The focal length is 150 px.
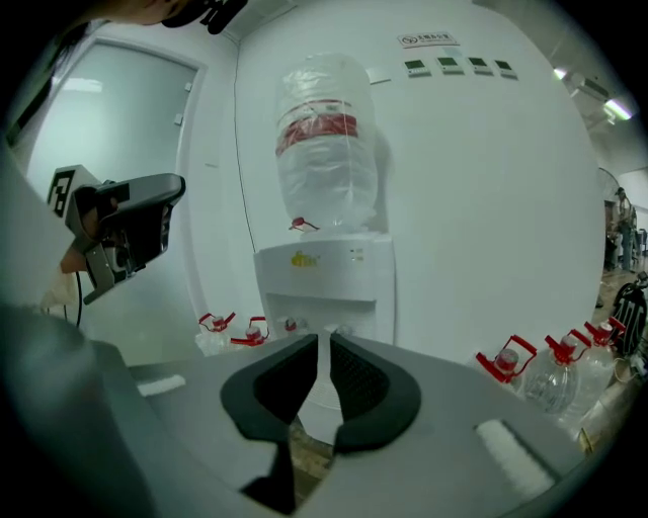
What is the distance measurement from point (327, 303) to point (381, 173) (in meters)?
0.439

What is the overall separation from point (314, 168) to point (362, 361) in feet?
1.062

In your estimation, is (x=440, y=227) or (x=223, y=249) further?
(x=223, y=249)

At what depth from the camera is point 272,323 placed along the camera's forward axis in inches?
13.94

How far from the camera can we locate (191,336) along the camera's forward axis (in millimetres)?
631

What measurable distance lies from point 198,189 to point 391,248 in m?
1.061

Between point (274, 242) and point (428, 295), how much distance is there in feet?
2.122

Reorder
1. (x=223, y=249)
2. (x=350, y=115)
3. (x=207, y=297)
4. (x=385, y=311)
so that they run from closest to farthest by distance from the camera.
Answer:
1. (x=385, y=311)
2. (x=350, y=115)
3. (x=207, y=297)
4. (x=223, y=249)

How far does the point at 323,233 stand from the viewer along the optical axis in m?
0.344

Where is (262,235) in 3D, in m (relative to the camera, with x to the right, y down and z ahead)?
(-0.297, -0.105, 0.710)

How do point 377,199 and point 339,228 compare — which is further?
point 377,199

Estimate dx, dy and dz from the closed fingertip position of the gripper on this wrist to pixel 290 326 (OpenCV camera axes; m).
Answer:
(-0.065, 0.094, 0.197)

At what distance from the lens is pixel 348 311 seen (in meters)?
0.285

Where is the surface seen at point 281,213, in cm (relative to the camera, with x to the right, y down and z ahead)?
(-18.4, -18.8, 64.3)

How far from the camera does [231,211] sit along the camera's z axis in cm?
80.6

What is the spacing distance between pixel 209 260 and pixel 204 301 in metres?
0.240

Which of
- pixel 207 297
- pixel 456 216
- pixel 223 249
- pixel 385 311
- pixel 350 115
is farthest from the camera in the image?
pixel 223 249

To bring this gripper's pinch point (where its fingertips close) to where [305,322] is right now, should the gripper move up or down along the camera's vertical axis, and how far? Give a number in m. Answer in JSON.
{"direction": "down", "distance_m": 0.102}

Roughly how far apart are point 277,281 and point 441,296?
0.494m

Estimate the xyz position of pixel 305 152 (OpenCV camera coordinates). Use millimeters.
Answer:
(-40, -222, 286)

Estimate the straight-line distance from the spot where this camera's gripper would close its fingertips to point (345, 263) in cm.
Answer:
14.8

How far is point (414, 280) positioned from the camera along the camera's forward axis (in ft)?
1.476

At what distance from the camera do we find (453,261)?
39.1 cm

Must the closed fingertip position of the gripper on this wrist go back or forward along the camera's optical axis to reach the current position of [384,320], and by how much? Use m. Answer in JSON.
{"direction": "forward", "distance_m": 0.134}

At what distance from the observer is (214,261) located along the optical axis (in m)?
0.791

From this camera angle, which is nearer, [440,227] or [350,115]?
[350,115]

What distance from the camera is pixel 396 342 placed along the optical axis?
1.614ft
